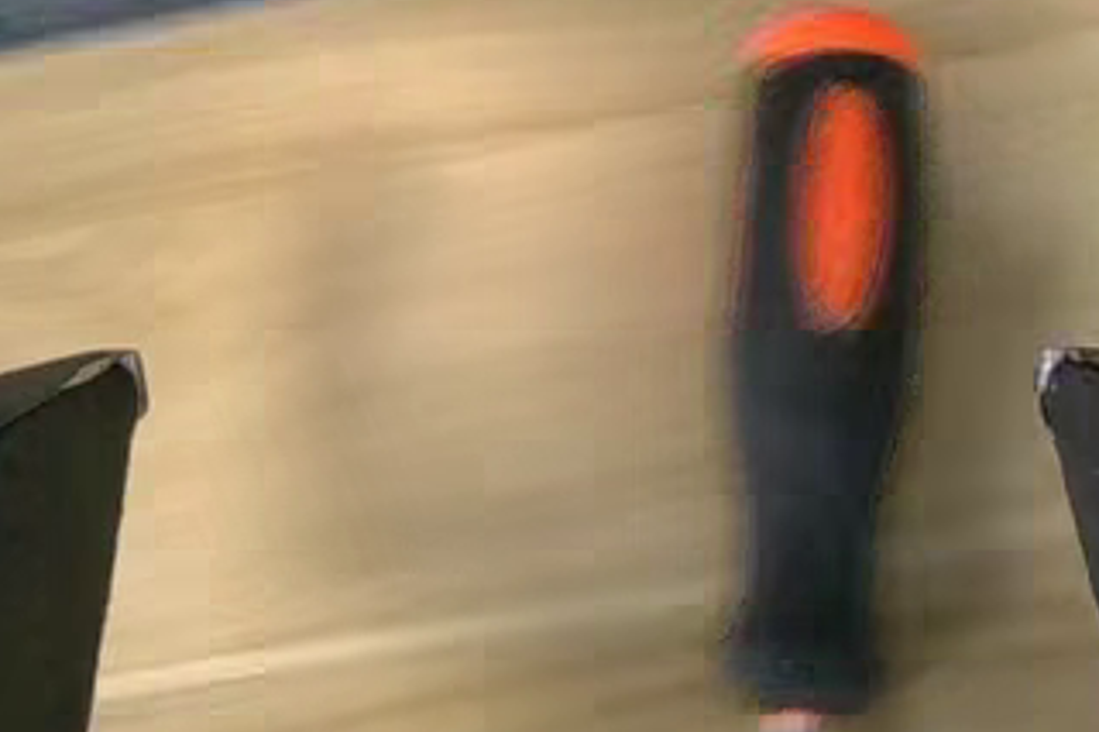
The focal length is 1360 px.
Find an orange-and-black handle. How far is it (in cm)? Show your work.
Pixel: (822, 300)
Endpoints: (803, 708), (841, 11)
Size in the image = √((841 − 803)² + (708 − 11)²) = 698 px
Real size ≈ 8.5 cm
Depth = focal length × real size ÷ size in the image = 1360 × 8.5 ÷ 698 = 16.6 cm
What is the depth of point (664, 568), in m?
0.177
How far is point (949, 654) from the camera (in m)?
0.167
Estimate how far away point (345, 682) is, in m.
0.179
